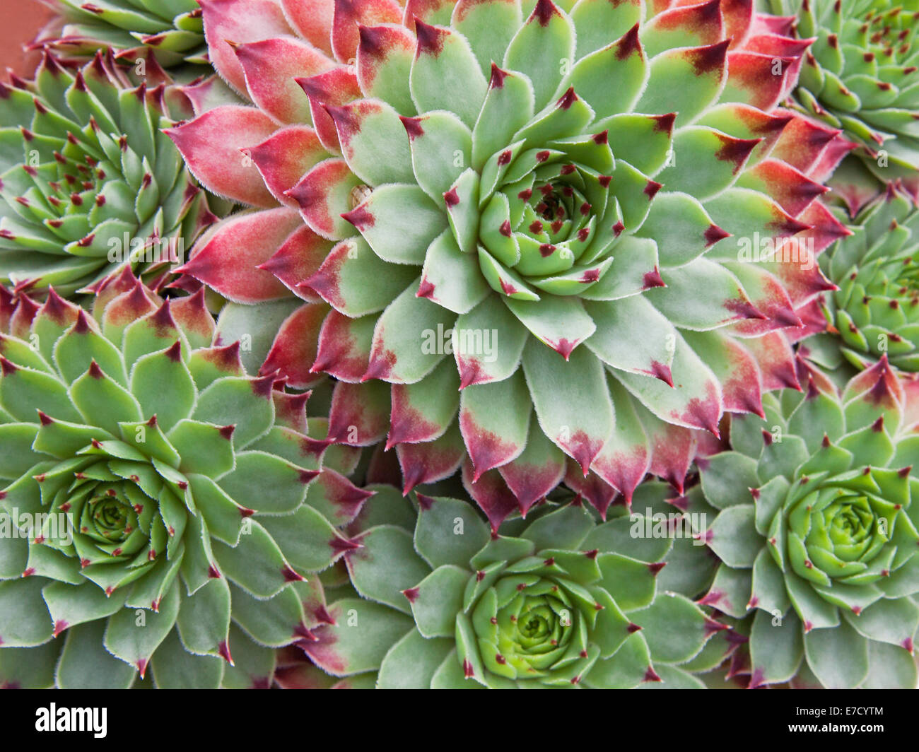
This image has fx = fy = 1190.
Query: what length is the sempervivum rosette seen at (505,605)
Result: 0.065 metres
Query: The green leaf seen at (265,478) width?
Result: 0.009 metres
Query: depth from camera for the sempervivum rosette seen at (505,605)
Result: 0.198 metres
Query: How far is the green leaf seen at (265,478) from where the picture was taken?
Result: 0.183 metres
